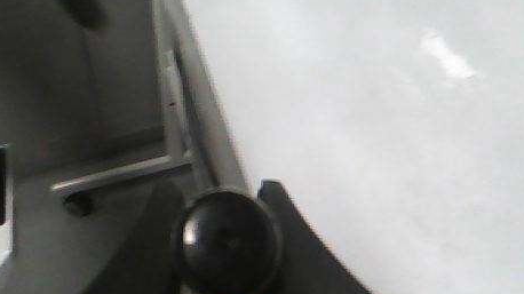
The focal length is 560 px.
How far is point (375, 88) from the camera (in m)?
0.320
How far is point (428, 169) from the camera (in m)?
0.282
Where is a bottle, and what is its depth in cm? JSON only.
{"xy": [229, 239], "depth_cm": 7.4}
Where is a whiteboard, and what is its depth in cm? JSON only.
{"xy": [401, 39], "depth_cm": 31.8}
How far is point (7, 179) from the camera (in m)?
0.463
